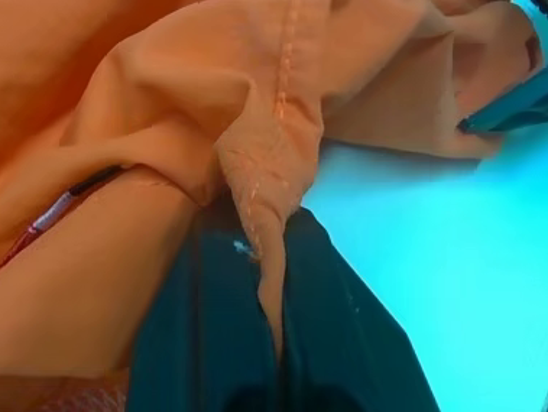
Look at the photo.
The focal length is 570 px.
The range from the camera to the hem seen at <262, 179> is 81 mm.
The distance between the lens and the point at <71, 210> is 96 mm.
Looking at the point at <357, 302> and the point at <534, 168>, the camera sits closer to the point at <357, 302>.
Depth comparison of the point at <437, 38> and the point at <51, 211>: the farther is the point at <437, 38>.
Measured from the camera, the point at <482, 190> is 189 mm away.
The photo places the point at <41, 230> at a depth of 94 mm.
Between the hem seen at <262, 179> and the point at <534, 168>, the distance is 150 mm.
